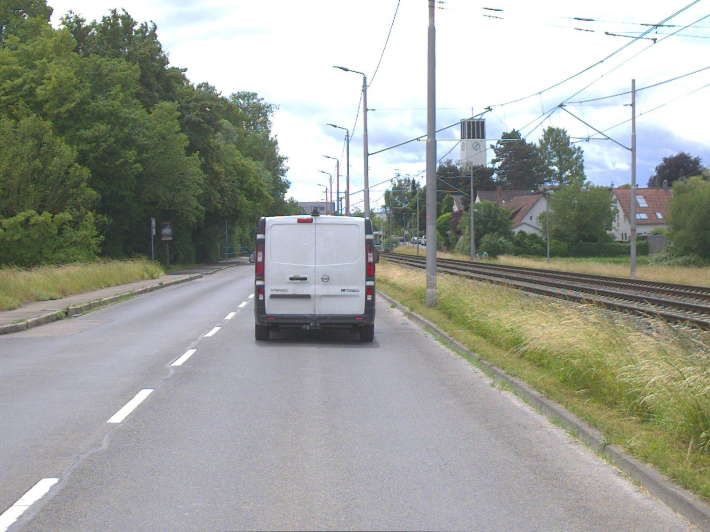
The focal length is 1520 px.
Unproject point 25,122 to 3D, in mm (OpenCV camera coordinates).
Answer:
(-16092, -6959, 73885)

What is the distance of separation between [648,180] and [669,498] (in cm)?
5774

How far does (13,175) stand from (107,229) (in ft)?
16.6

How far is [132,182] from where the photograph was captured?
79.6m

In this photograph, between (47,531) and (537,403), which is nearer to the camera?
(47,531)

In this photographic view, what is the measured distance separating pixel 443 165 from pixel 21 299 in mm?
10759

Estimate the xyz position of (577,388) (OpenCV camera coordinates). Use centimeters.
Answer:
(225, 123, 1543)

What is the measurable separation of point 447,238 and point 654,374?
19696 mm

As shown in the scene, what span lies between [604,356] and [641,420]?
1065mm

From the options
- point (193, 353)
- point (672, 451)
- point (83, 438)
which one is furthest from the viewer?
point (193, 353)

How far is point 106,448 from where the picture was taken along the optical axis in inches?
441

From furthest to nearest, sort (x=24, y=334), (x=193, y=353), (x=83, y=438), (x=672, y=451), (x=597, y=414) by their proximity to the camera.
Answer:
1. (x=24, y=334)
2. (x=193, y=353)
3. (x=597, y=414)
4. (x=83, y=438)
5. (x=672, y=451)

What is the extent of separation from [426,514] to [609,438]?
11.0 ft

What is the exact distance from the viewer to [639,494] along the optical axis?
31.5 feet

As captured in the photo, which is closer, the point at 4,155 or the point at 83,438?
the point at 83,438

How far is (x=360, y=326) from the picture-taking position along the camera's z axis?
878 inches

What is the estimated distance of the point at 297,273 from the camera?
72.7 ft

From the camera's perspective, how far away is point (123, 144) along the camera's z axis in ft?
257

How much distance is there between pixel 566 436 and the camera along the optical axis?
1247 cm

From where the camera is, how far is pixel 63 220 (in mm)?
70585

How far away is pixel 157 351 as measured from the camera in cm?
2133

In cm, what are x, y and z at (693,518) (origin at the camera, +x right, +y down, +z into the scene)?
(190, 141, 858)

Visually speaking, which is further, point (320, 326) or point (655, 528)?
point (320, 326)
